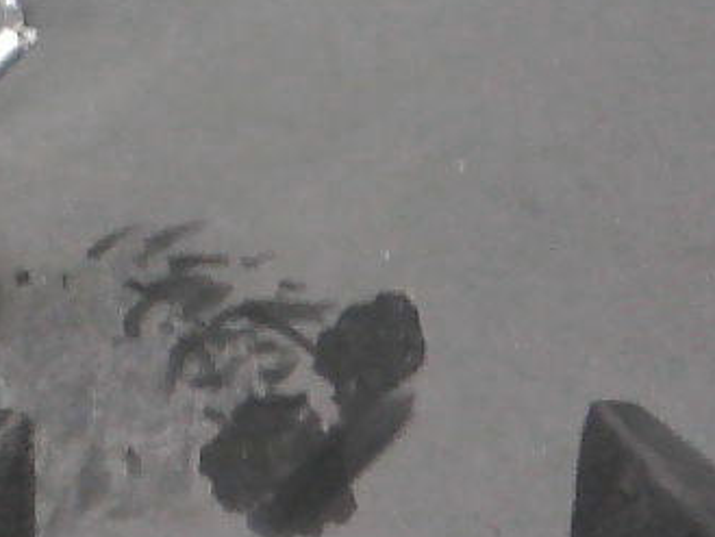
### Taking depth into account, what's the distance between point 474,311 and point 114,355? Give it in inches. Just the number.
5.3

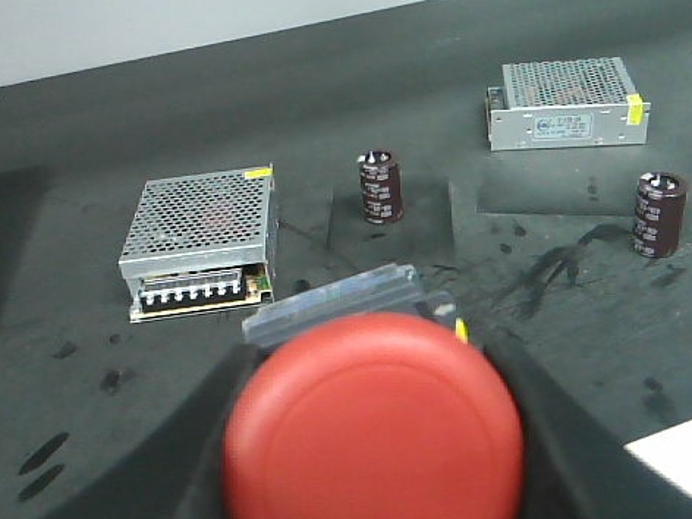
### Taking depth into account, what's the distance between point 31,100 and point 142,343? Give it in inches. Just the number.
19.5

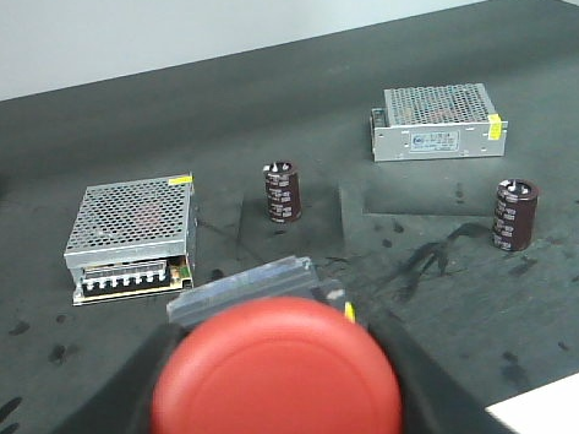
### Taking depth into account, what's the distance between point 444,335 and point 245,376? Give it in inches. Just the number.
14.1

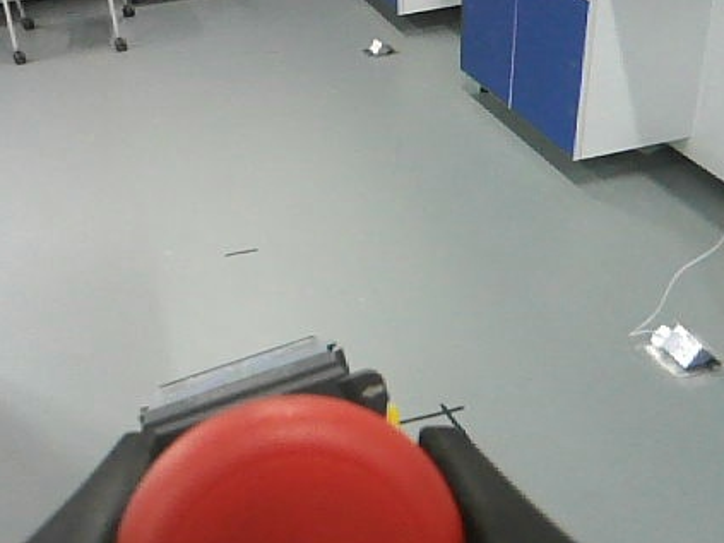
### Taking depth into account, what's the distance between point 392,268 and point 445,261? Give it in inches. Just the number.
5.3

